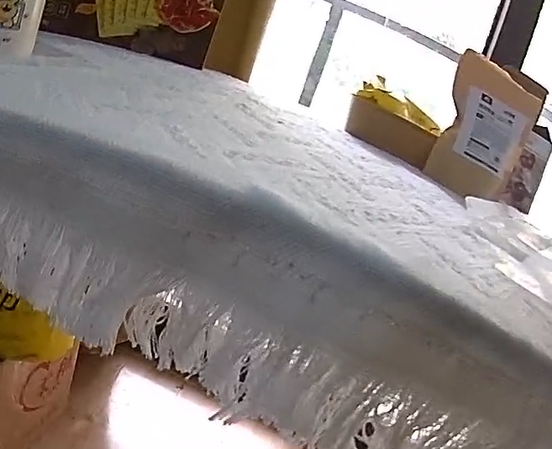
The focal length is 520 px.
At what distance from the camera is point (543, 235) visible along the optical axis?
0.490 metres

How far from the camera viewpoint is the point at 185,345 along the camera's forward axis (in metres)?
0.277

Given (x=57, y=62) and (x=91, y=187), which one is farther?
(x=57, y=62)

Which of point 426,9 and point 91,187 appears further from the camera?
point 426,9

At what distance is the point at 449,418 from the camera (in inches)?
10.74

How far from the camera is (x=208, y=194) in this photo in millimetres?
256

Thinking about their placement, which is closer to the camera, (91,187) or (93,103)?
(91,187)

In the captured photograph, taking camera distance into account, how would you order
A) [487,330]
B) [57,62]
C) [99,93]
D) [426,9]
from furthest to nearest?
[426,9], [57,62], [99,93], [487,330]

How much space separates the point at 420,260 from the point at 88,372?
1012 millimetres

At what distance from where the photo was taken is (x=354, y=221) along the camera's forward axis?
30.0 centimetres

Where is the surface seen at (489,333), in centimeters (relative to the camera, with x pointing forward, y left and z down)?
(25.9, -11.7, 4.9)

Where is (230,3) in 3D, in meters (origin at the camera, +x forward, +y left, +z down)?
(0.812, 0.050, -0.372)

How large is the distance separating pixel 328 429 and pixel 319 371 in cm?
4.1

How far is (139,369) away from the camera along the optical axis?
47.08 inches

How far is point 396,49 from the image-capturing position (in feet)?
7.711

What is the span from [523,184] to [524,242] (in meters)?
0.305

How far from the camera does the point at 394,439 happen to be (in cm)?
28.2

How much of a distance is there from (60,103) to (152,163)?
3.76 inches

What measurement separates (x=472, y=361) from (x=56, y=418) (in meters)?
0.905

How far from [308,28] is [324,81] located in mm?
269

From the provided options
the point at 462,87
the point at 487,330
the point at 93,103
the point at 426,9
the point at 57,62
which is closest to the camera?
the point at 487,330

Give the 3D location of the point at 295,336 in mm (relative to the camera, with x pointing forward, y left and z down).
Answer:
(267, -11, 58)

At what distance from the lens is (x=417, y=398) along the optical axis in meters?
0.271
